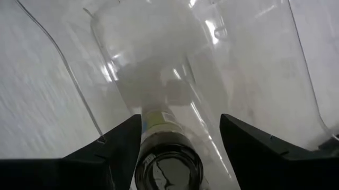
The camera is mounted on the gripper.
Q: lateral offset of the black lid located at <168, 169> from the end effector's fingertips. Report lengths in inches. left 0.4
